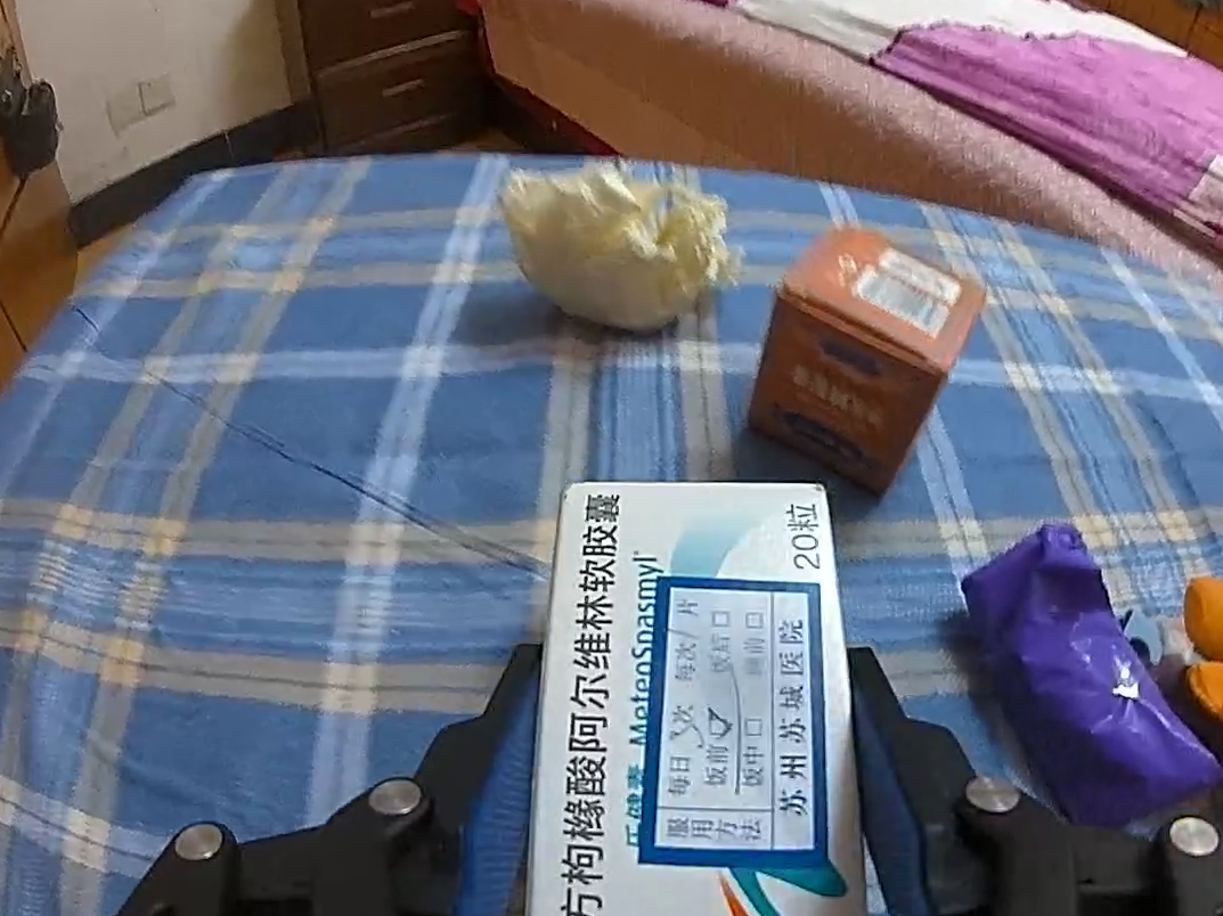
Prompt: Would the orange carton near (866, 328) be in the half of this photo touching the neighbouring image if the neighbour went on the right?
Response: Yes.

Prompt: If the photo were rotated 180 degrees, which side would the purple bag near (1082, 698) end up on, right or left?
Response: Left.

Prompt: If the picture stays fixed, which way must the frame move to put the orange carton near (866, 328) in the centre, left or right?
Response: Right.

